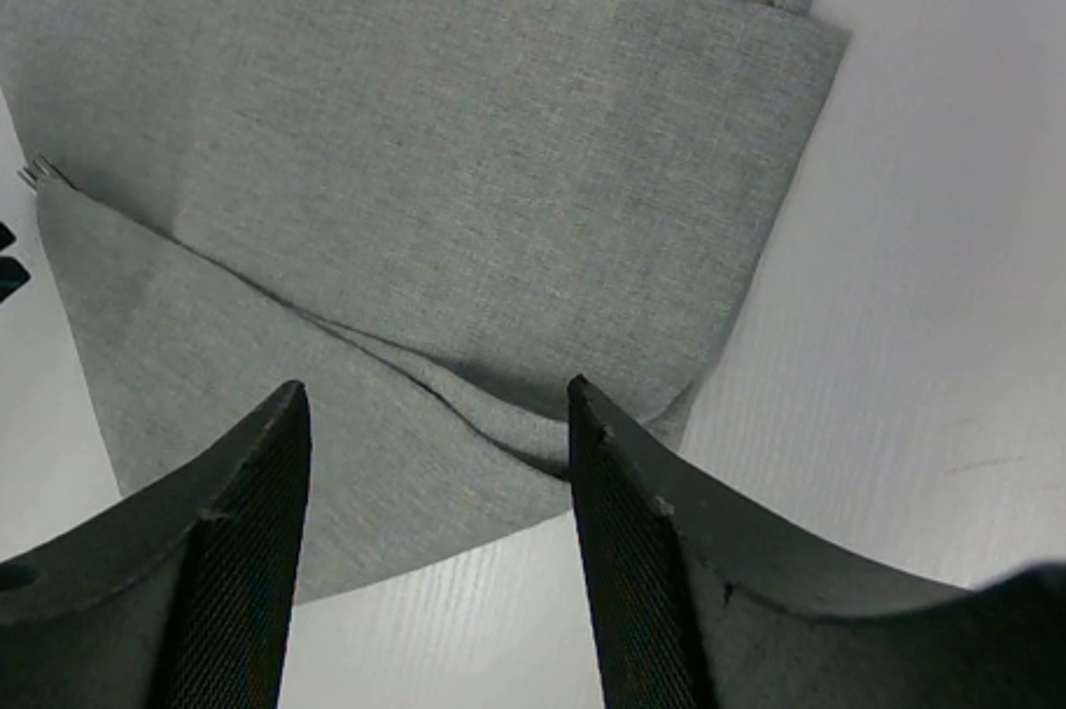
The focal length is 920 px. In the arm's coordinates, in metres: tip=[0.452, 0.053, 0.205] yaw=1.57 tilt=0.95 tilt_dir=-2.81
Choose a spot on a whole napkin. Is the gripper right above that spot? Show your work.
Whole napkin: pixel (407, 124)
Where the gripper would land: (665, 331)
Offset right in the picture ≈ -0.102 m
Offset up in the picture ≈ 0.080 m
Picture right, in the arm's axes = (cos(yaw), sin(yaw)) = (cos(1.57), sin(1.57)) = (0.001, 1.000)
Picture up, in the arm's axes = (-sin(yaw), cos(yaw)) = (-1.000, 0.001)
Move = offset right × picture right + offset up × picture up = -0.102 × (0.001, 1.000) + 0.080 × (-1.000, 0.001) = (-0.080, -0.102) m
Target = tip + move = (0.452, 0.053) + (-0.080, -0.102) = (0.372, -0.049) m
Distance to move = √((-0.080)² + (-0.102)²) = 0.130 m
Lined up (within 0.02 m)? 0.130 ≥ 0.02, so no
